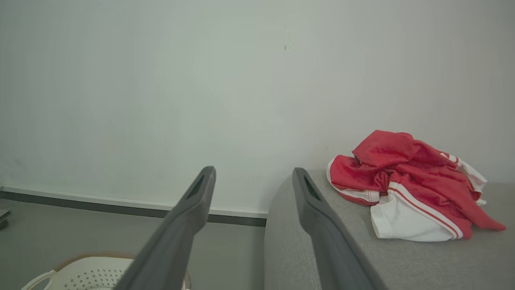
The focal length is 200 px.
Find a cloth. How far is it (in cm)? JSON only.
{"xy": [431, 184], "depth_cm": 27.8}
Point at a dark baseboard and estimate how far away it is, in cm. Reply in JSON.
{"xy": [252, 222], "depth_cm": 73.6}
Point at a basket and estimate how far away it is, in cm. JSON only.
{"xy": [91, 271], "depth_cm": 43.2}
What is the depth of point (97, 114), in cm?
56.6
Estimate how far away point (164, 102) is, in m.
0.548
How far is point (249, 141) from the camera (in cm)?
59.4
